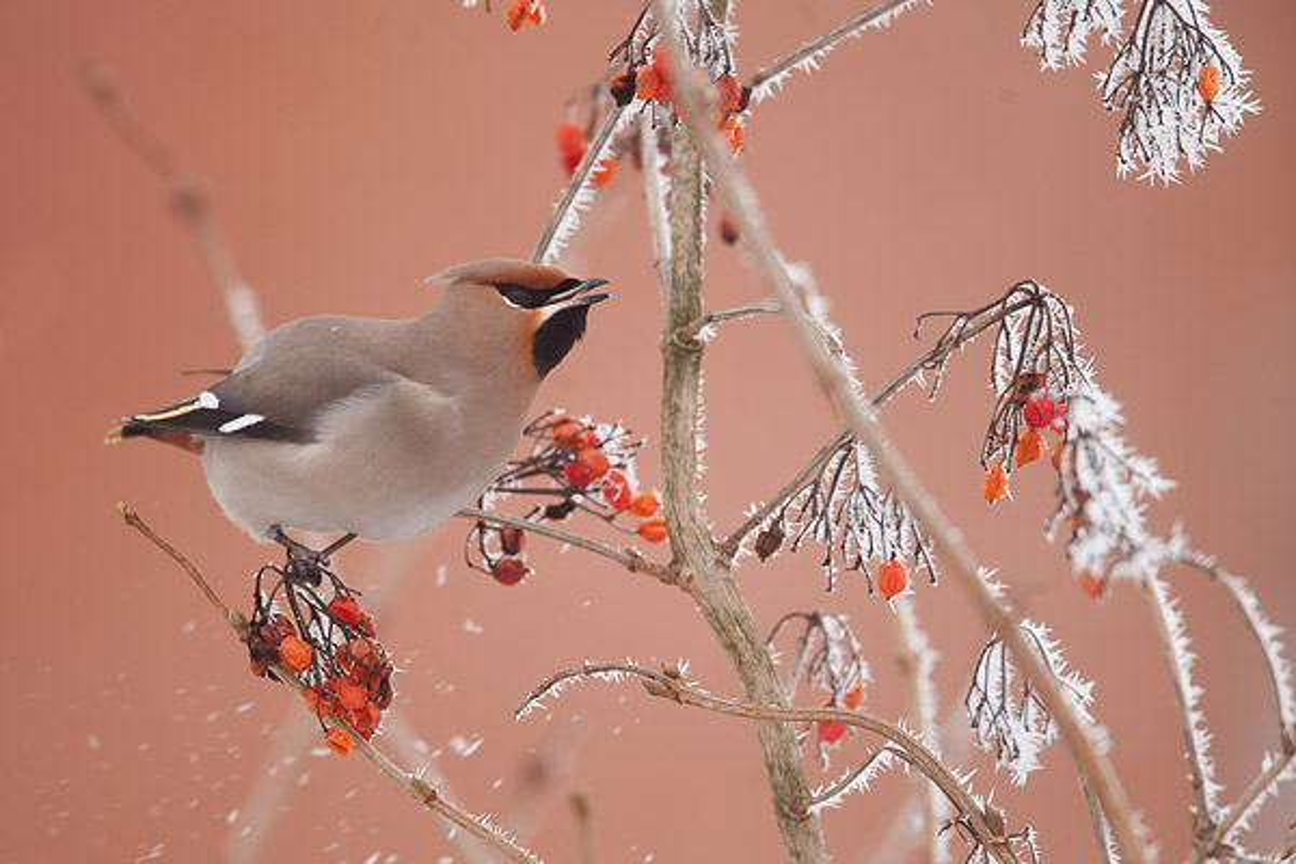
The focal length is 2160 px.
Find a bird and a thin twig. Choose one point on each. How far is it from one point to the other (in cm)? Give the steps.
Bird: pixel (379, 407), depth ≈ 79.5 cm
Thin twig: pixel (873, 402), depth ≈ 69.2 cm
Offset in the image plane ≈ 17.1 cm
Depth offset = 79.5 - 69.2 = 10.3 cm
Total distance = √(offset in the image plane² + depth offset²) = √(17.1² + 10.3²) = 20.0 cm
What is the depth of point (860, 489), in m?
0.724
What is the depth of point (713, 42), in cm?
73.4
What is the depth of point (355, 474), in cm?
78.2
